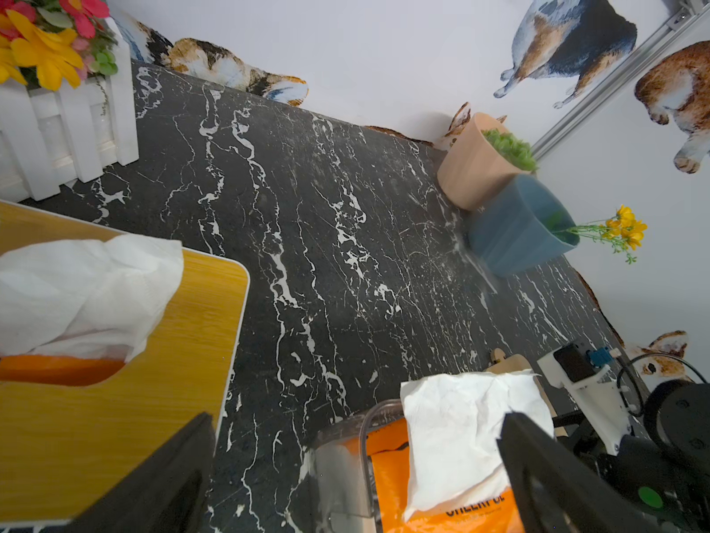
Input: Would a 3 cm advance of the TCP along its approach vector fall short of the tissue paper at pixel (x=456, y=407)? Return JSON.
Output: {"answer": true}
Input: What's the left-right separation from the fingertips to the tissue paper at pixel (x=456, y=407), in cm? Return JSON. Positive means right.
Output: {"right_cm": 6.5}
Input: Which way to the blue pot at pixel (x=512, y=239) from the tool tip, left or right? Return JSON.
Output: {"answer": "right"}
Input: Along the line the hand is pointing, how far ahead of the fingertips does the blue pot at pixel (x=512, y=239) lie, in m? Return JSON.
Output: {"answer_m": 0.355}
